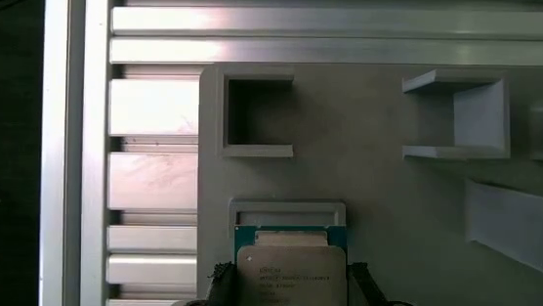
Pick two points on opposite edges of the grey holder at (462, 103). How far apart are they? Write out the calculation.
True size ≈ 3.8 cm
Edge pixels: (456, 69), (456, 158)
Apparent size = 158 - 69 = 89 px
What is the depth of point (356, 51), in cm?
21.2
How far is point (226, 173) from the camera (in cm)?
20.3
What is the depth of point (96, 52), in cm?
21.3
